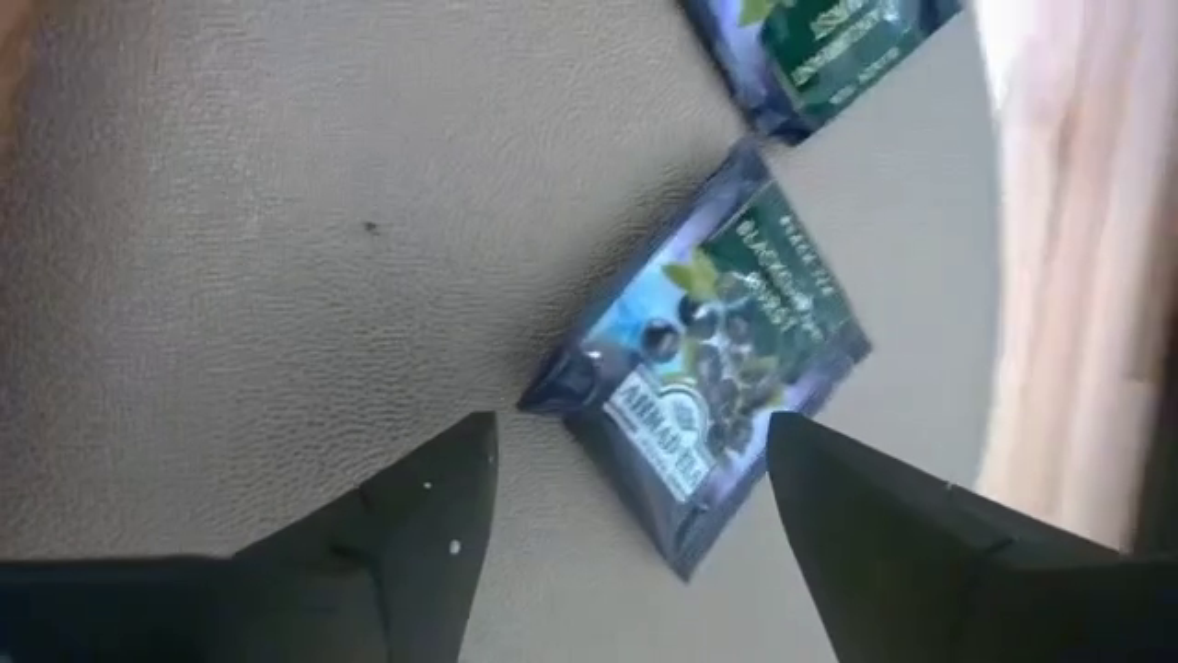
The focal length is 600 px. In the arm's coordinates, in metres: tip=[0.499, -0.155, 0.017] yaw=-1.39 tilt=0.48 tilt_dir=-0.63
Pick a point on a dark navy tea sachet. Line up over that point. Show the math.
Dark navy tea sachet: pixel (722, 341)
Spot straight below the gripper: (619, 427)
Error right in the picture ≈ 0.022 m
Error up in the picture ≈ 0.017 m
Picture right, in the arm's axes = (cos(yaw), sin(yaw)) = (cos(-1.39), sin(-1.39)) = (0.180, -0.984)
Picture up, in the arm's axes = (-sin(yaw), cos(yaw)) = (0.984, 0.180)
Move = error right × picture right + error up × picture up = 0.022 × (0.180, -0.984) + 0.017 × (0.984, 0.180) = (0.021, -0.019) m
Target = tip + move = (0.499, -0.155) + (0.021, -0.019) = (0.520, -0.174) m
Distance to move = √(0.021² + (-0.019)²) = 0.028 m
Already lined up (within 0.02 m)? 0.028 ≥ 0.02, so no
